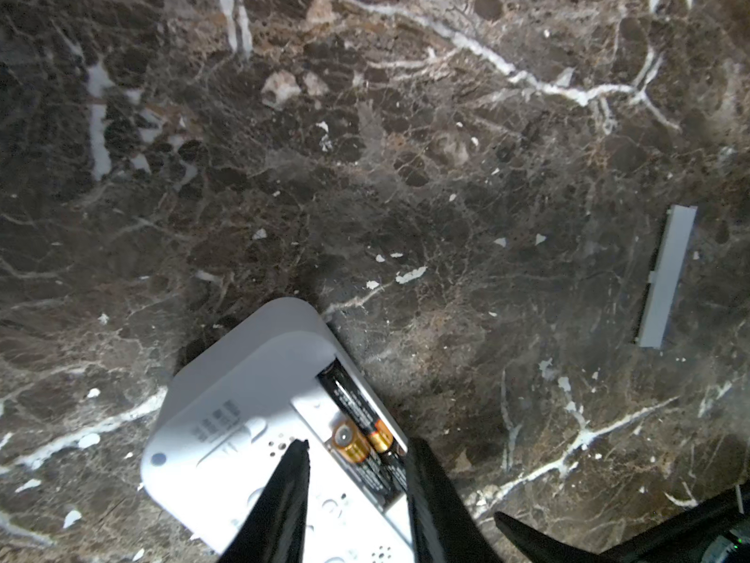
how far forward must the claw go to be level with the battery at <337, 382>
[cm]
2.4
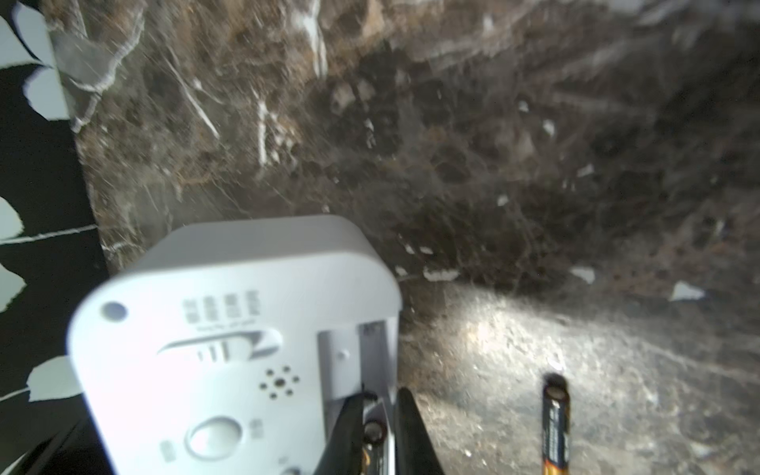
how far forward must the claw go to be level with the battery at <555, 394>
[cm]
1.3
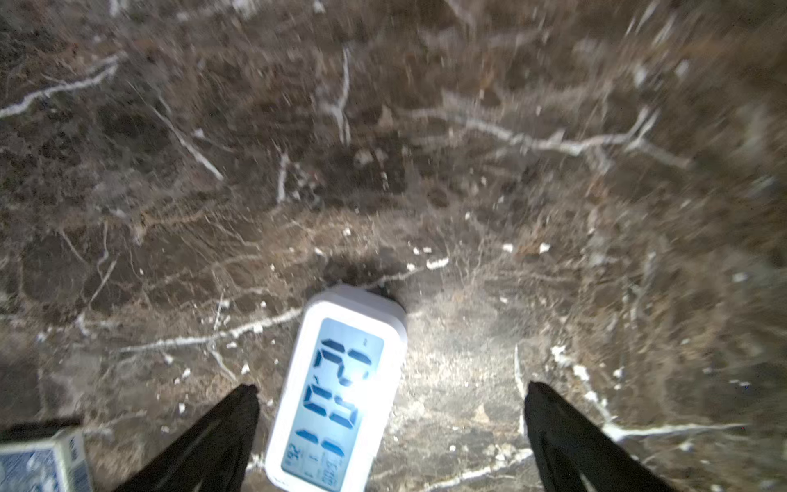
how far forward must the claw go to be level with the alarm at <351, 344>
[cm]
7.7
